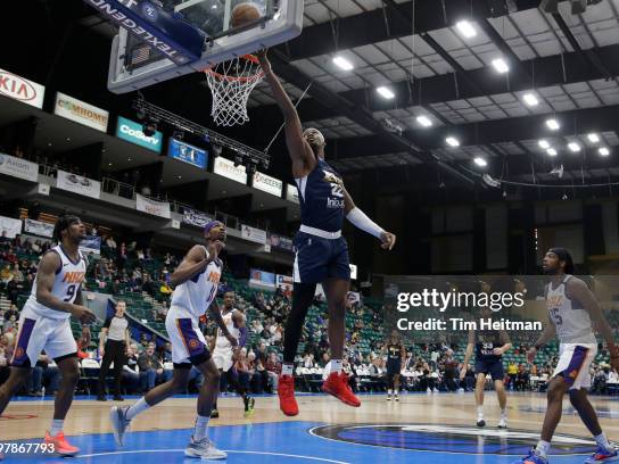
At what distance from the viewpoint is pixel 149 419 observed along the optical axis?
8997mm

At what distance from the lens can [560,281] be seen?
616cm

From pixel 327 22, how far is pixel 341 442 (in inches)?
571

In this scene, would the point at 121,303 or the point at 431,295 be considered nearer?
the point at 121,303

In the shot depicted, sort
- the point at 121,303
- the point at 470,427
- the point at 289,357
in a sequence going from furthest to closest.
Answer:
the point at 121,303 > the point at 470,427 > the point at 289,357

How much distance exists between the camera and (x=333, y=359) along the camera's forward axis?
4.51m

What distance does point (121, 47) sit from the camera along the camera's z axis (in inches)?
298

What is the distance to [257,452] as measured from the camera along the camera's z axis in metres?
6.17

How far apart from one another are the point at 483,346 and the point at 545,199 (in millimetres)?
28598

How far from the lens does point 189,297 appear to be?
239 inches

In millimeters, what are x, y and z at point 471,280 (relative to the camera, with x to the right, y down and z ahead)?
(9539, 2845, 36362)

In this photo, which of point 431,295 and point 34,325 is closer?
point 34,325

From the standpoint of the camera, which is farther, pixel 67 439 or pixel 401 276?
pixel 401 276

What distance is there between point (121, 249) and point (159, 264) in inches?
77.7

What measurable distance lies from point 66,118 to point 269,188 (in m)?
10.6

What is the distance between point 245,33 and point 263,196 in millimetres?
25225

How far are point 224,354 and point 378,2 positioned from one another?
11622 mm

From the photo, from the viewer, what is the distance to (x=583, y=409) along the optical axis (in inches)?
235

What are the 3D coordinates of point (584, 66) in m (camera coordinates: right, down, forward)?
(8.62, -5.19, 19.33)

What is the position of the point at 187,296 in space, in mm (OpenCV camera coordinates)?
(-1191, 627, 6074)

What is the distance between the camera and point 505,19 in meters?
18.1

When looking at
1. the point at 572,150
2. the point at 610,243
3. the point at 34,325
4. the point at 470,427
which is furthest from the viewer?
the point at 610,243

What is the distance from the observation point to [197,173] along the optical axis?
27863mm
